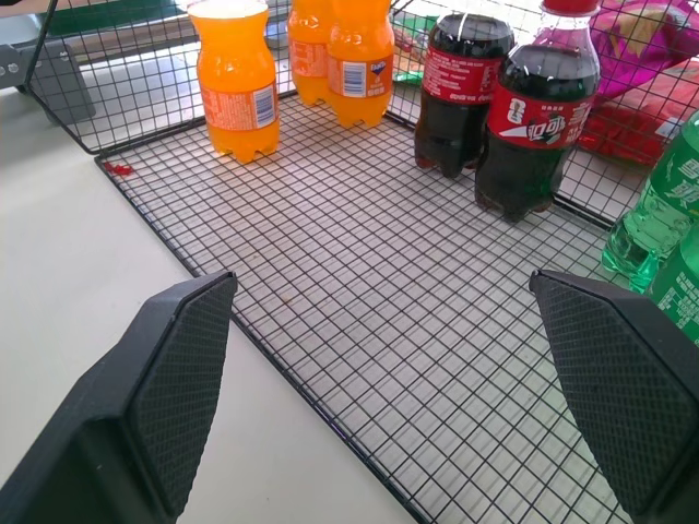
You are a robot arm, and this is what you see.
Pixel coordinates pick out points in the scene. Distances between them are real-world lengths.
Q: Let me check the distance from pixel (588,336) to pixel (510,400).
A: 6.7 inches.
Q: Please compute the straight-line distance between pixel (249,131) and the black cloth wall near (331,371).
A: Black cloth wall not visible.
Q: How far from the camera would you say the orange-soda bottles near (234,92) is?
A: 13.0 inches.
